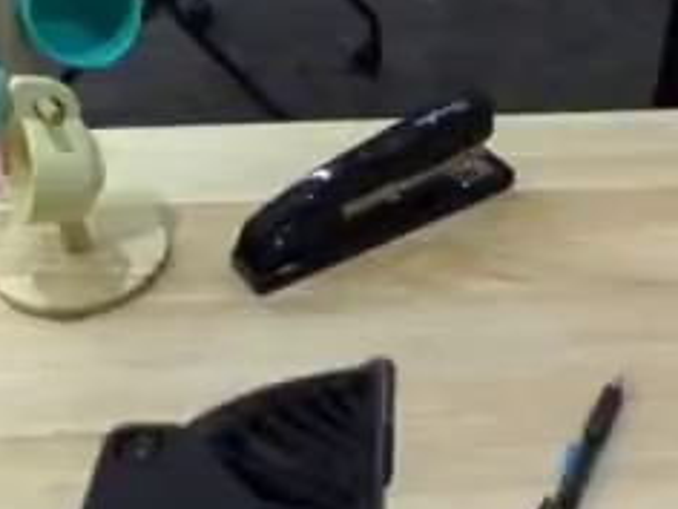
Estimate the distance from the camera to the cream mug tree at <47, 136>. Roughly is fine. Say it as you would aloud.
=> Twenty inches
Estimate the distance from the camera to the black pen at <570, 493>. Roughly is fine. Say it as you would aloud.
=> Nineteen inches
Estimate the distance from the camera to the spot at pixel <475, 378>. Roughly is fine. Say it as you would aloud.
=> Twenty-one inches
Estimate the distance from the camera to the spot at pixel <621, 358>. Roughly is fine. Say it as you would aloud.
=> Twenty-one inches
Estimate the distance from the camera to the spot at pixel <509, 130>. Roughly is fine. Say it as you would aloud.
=> Twenty-seven inches
Estimate the distance from the camera to the spot at pixel <320, 286>. Roughly is fine. Say it as you would aloud.
=> Twenty-three inches
Find the distance between the spot at pixel <676, 145> and the camera. Roughly is fine. Say it as you would aloud.
=> Twenty-six inches
